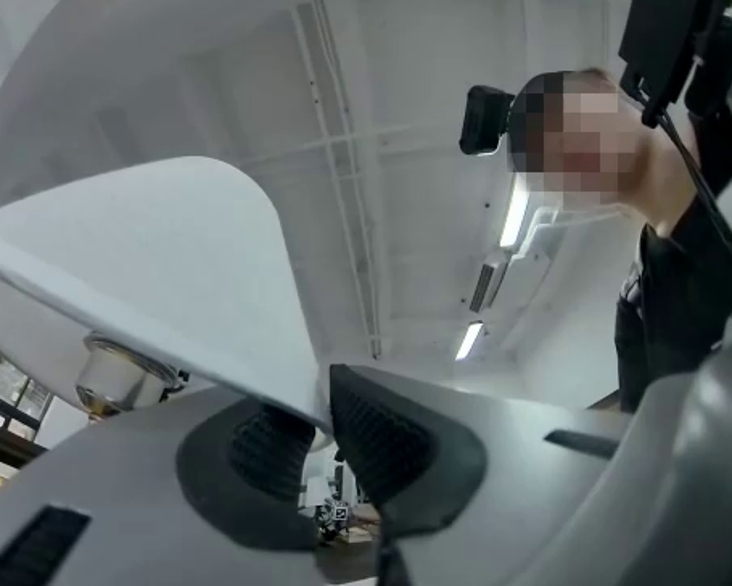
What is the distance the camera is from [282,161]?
2.100 metres

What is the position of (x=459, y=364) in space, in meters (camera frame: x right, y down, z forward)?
(1.973, 1.521, 5.174)

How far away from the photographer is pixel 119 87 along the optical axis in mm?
1084

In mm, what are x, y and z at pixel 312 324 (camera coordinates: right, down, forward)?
(-965, 598, 4463)

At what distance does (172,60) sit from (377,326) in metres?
4.483

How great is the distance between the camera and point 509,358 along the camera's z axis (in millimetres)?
4971

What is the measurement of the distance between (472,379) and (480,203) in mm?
3734

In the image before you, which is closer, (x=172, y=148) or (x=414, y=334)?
(x=172, y=148)

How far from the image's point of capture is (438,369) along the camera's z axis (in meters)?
5.215

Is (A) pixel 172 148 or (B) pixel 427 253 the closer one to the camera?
(A) pixel 172 148

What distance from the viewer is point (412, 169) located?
2220 millimetres

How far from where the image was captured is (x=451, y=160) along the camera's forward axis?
7.056 ft

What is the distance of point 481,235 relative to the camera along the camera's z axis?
287.3cm

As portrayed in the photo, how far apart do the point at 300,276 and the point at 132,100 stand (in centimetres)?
305.5

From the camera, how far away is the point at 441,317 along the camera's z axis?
4262mm

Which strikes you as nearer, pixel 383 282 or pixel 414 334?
pixel 383 282

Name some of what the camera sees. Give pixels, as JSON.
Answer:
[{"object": "shade", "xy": [148, 264]}]

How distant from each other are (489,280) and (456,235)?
0.675 m
